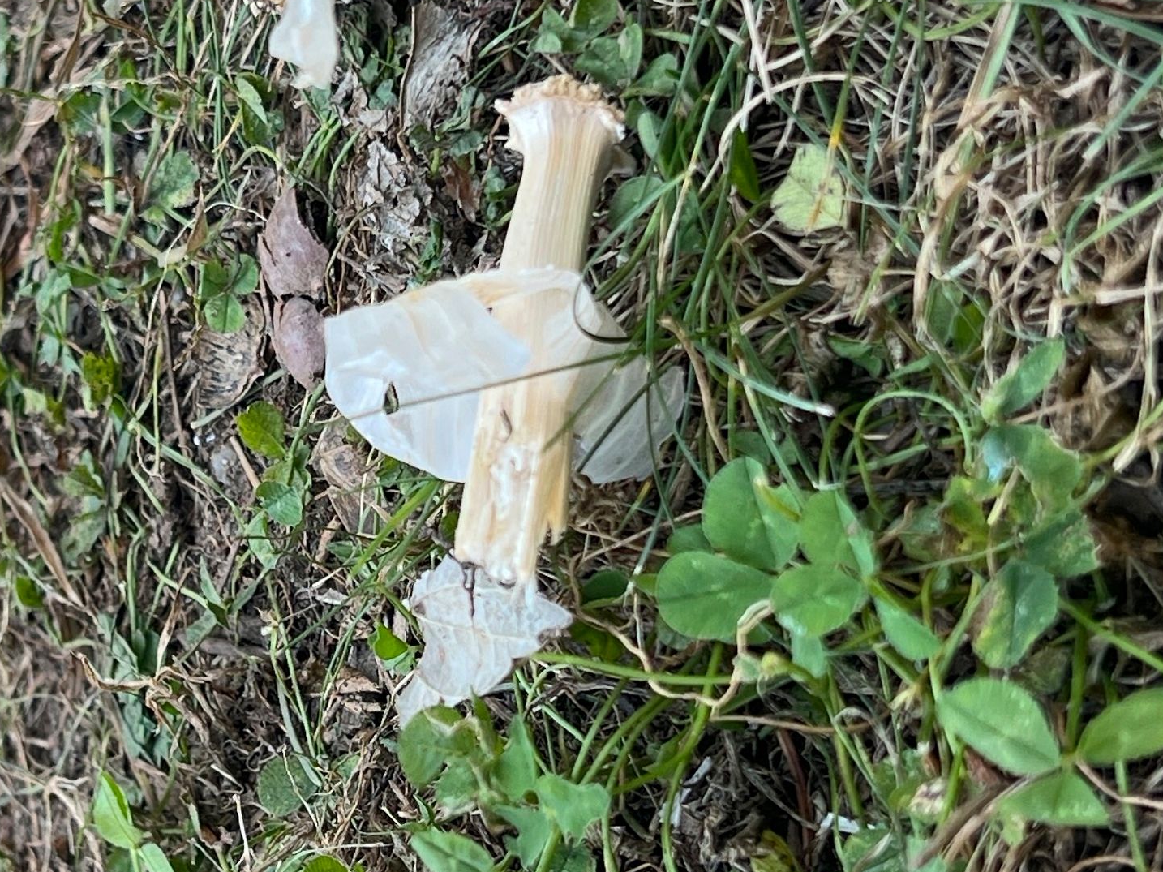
What's the depth of the white garlic skin fragment at <542, 326> in this frame? Answer: 331 millimeters
